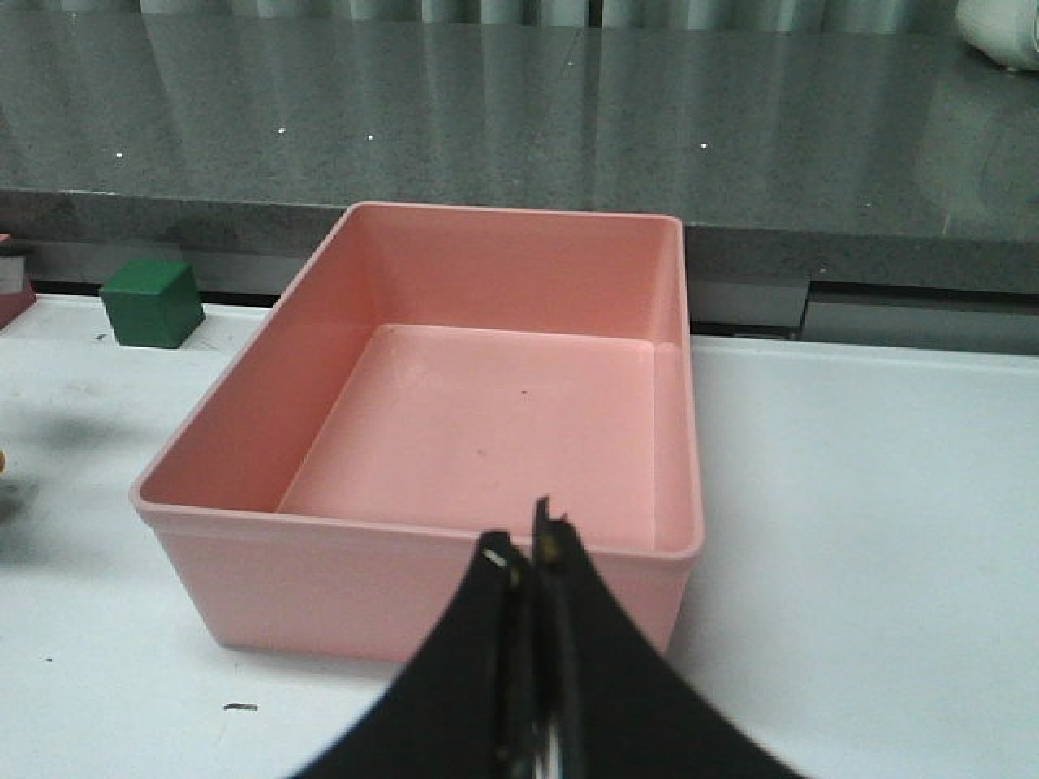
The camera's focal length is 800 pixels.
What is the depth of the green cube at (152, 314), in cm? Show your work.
True size: about 6.6 cm
Edge pixels: (152, 260), (152, 346)
Apparent size = 346 - 260 = 86 px
Distance from the camera = focal length * true size / apparent size = 800 * 6.6 / 86 = 61.4 cm
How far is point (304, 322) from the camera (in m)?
0.488
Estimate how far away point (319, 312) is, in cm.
51.0
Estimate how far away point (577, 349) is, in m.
0.596
